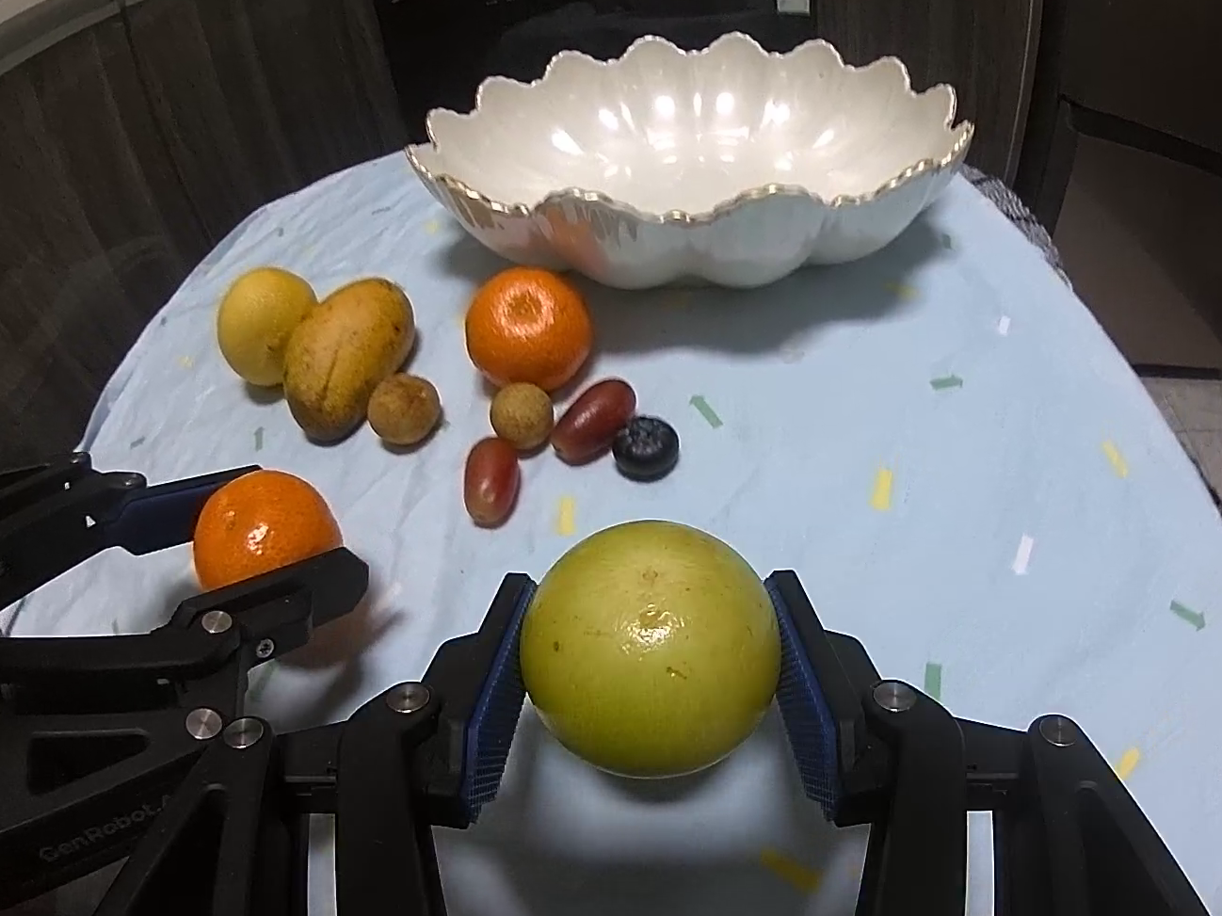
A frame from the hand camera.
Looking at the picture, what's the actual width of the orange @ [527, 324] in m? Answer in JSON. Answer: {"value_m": 0.047}
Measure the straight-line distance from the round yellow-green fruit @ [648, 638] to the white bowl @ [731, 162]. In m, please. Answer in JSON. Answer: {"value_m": 0.323}
